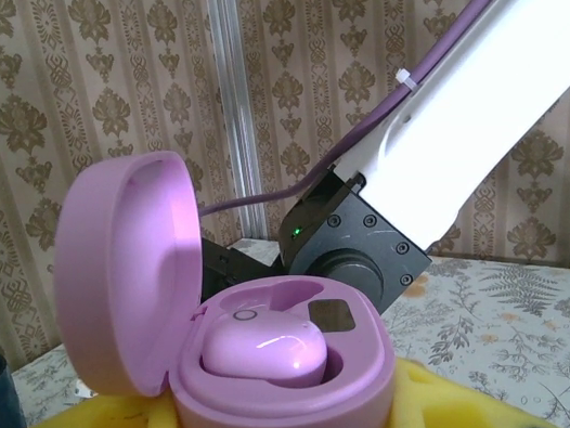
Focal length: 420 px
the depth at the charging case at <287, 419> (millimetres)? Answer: 56 mm
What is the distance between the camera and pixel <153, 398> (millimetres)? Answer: 68 mm
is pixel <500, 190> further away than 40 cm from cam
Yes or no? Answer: Yes
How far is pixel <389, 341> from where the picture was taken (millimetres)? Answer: 74 mm
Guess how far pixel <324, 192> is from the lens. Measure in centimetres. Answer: 23.7 cm
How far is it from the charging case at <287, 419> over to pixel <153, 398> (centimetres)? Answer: 2.5 cm
